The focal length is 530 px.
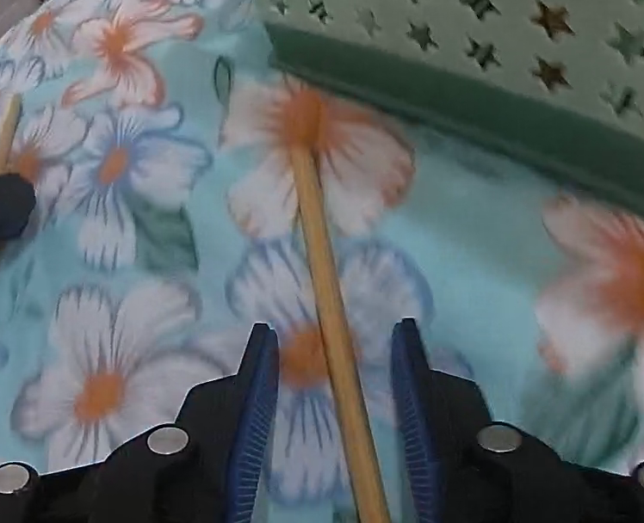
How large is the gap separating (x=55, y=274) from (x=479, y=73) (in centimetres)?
14.1

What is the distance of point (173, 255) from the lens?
0.478 ft

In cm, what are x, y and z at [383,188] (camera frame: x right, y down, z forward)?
(1.6, -1.9, 13.6)

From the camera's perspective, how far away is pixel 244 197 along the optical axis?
0.15 m

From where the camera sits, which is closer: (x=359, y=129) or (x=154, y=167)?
(x=359, y=129)

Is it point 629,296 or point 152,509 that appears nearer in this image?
point 152,509

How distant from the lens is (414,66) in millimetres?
137

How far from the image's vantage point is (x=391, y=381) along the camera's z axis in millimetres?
114

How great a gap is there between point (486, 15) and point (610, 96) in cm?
3.4

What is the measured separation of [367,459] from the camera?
0.11 metres

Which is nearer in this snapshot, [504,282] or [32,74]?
[504,282]

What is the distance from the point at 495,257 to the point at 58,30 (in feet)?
0.73

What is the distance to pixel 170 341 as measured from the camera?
0.13 meters

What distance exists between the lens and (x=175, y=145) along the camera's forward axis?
6.52 inches

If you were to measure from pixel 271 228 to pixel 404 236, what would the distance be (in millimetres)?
36

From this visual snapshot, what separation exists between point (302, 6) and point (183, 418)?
122 millimetres

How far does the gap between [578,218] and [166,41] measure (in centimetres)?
16.0

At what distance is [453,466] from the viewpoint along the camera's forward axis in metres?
0.08

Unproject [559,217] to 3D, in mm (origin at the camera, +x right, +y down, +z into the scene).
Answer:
(57, -10, 119)

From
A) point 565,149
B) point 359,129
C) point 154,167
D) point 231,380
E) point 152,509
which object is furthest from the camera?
point 154,167

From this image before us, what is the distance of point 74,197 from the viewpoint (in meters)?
0.17

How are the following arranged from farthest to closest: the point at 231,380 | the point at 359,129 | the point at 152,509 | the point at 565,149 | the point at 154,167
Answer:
the point at 154,167 → the point at 359,129 → the point at 565,149 → the point at 231,380 → the point at 152,509

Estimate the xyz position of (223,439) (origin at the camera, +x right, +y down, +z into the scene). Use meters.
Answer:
(-0.017, 0.030, 0.085)
